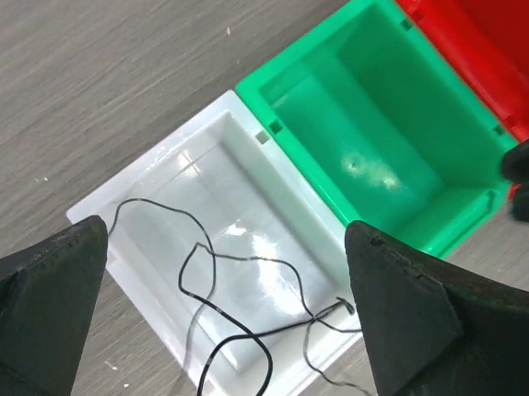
What is the fingertip distance to the white rectangular plastic bin seen at column 218, row 172?
[1] 0.33 m
[2] 0.70 m
[3] 1.46 m
[4] 0.16 m
[4] 0.16 m
What is the fingertip distance to the red bin seen at column 520, row 25?
[1] 0.32 m
[2] 0.51 m
[3] 0.82 m
[1] 0.32 m
What is the fingertip distance to the green rectangular plastic bin seen at column 387, row 133?
[1] 0.47 m
[2] 0.22 m
[2] 0.22 m
